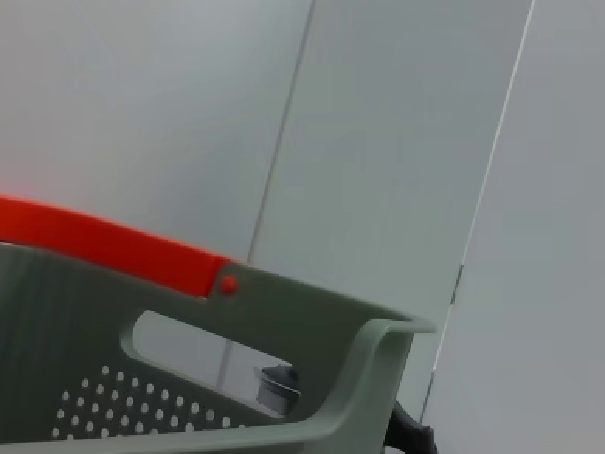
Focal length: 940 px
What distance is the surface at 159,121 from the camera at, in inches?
22.6 inches.
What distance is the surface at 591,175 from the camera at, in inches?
37.0 inches.
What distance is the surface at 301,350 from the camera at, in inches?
16.7 inches.
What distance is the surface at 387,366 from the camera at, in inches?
13.6 inches.
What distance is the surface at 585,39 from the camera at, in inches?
37.6 inches.
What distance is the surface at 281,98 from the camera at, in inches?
26.2 inches.
